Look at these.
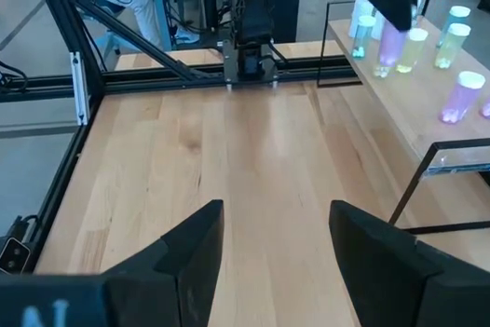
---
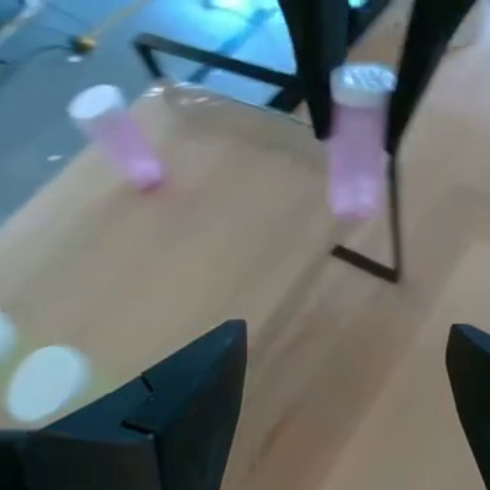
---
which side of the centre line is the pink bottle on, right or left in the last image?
left
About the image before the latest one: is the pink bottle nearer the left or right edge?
right
